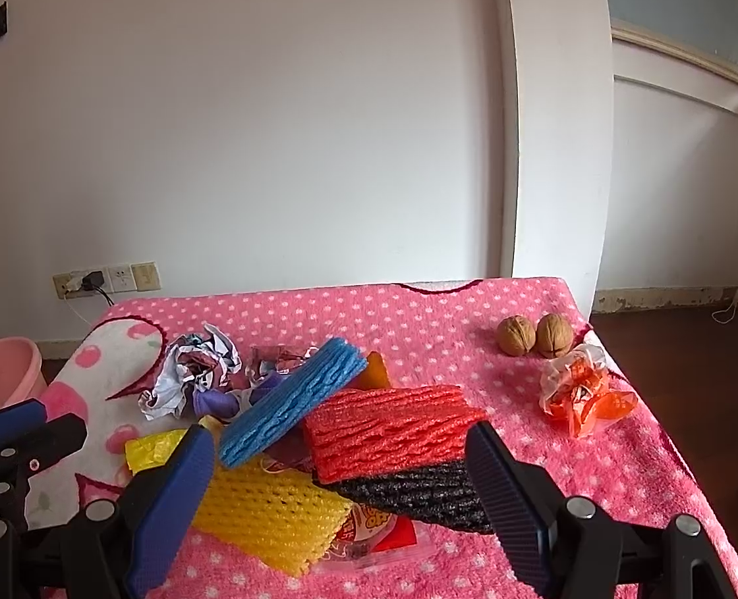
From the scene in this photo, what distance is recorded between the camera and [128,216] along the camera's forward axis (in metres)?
0.991

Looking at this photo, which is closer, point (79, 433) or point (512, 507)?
point (512, 507)

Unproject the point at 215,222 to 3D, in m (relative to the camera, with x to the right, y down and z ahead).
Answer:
(-0.409, -0.210, 1.021)

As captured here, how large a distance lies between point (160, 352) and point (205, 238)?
766 millimetres

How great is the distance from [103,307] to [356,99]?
39.19 inches

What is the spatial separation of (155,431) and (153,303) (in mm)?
202

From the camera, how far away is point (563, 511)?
0.070 m

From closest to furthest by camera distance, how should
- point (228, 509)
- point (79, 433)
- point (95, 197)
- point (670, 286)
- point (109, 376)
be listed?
point (79, 433)
point (228, 509)
point (109, 376)
point (95, 197)
point (670, 286)

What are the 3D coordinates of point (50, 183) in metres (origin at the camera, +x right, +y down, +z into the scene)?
(-0.954, -0.374, 0.915)

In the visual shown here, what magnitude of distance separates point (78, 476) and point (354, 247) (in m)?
0.915

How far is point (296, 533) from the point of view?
15.8 centimetres

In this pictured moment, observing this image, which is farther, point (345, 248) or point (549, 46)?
point (345, 248)

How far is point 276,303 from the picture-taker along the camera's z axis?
0.409m

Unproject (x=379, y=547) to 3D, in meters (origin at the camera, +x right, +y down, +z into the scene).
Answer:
(0.006, 0.111, 0.159)

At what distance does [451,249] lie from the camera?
1085 millimetres

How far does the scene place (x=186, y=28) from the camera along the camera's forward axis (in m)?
0.774

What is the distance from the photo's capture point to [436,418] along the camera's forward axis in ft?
0.600

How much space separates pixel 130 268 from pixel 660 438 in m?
1.251

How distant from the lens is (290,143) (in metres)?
0.939

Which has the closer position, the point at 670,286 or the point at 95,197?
the point at 95,197

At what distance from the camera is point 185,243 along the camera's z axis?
1.041 metres

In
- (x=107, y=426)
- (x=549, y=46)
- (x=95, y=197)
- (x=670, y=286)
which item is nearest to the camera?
(x=107, y=426)

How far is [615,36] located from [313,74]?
0.879 m
